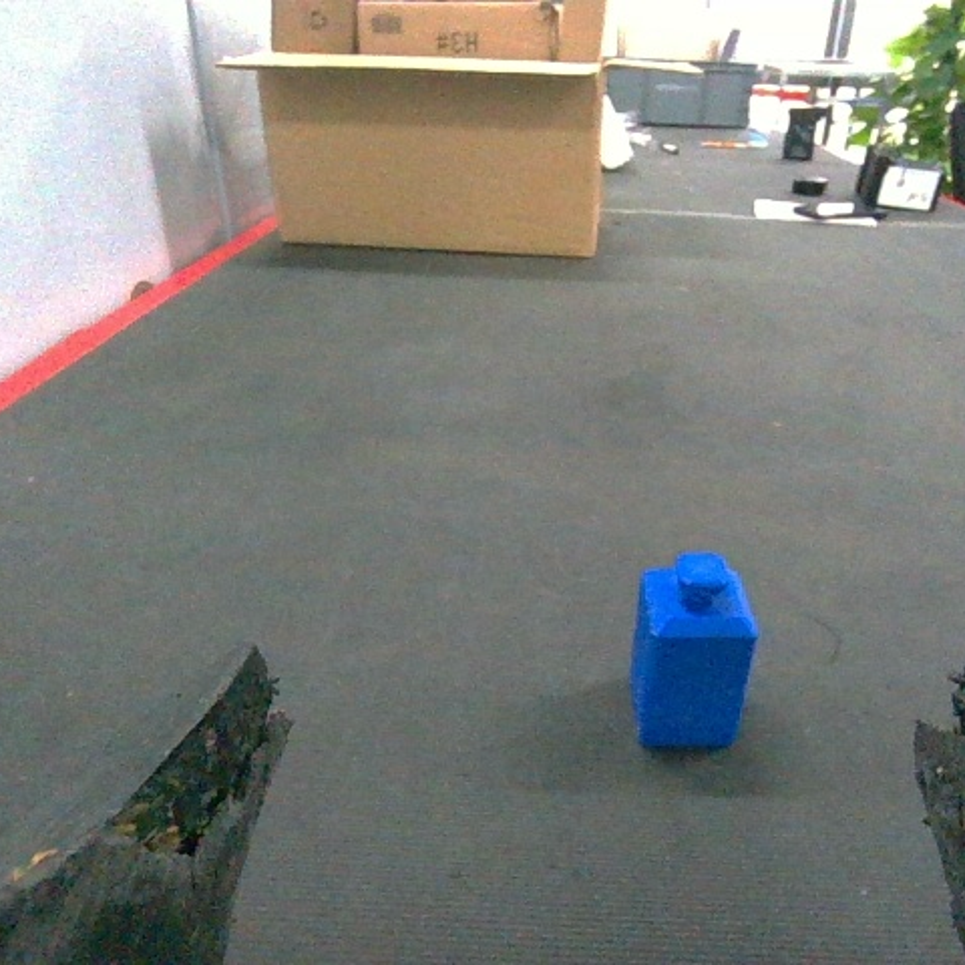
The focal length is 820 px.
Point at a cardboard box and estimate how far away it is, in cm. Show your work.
Position in the image: (409, 39)
Endpoints: (358, 30), (557, 30)
Size in pixels = 557 - 358 = 199 px
Actual size ≈ 25.9 cm
Depth = focal length · actual size / size in pixels = 820 · 25.9 / 199 = 106.7 cm
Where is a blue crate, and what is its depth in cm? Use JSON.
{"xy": [696, 624], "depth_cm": 34.2}
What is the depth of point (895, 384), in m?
0.784
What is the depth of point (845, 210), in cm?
149.0
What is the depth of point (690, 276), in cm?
108.6
